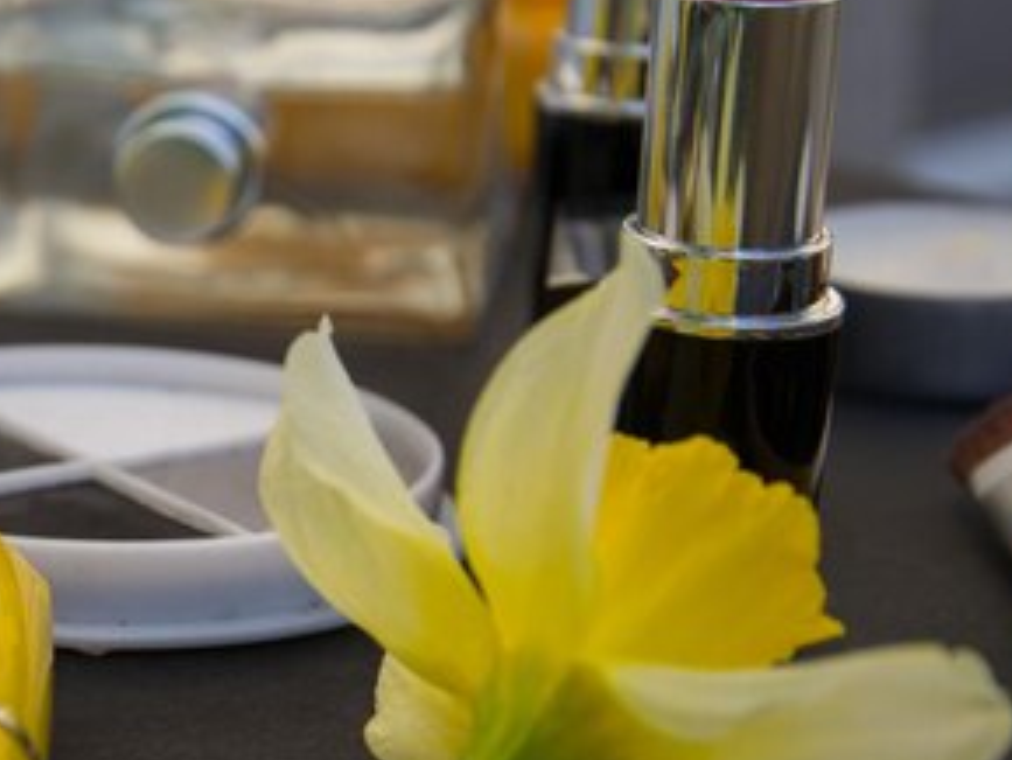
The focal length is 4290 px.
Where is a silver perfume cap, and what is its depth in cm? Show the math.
Pixel: (187, 166)
Edges: (127, 215), (246, 113)
Apparent span = √((246 − 127)² + (215 − 113)²) = 157 px
Physical span ≈ 1.7 cm
Distance from the camera = focal length × physical span ÷ apparent span = 4290 × 1.7 ÷ 157 = 46.5 cm
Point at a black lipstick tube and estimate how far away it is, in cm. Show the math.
Pixel: (740, 229)
Edges: (740, 1), (747, 467)
Apparent span = √((747 − 740)² + (467 − 1)²) = 466 px
Physical span ≈ 4.1 cm
Distance from the camera = focal length × physical span ÷ apparent span = 4290 × 4.1 ÷ 466 = 37.7 cm
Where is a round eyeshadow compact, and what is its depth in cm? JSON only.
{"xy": [50, 488], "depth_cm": 41.2}
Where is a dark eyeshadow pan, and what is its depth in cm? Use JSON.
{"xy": [68, 516], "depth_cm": 40.4}
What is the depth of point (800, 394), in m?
0.382
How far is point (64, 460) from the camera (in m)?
0.420
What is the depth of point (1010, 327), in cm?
45.1
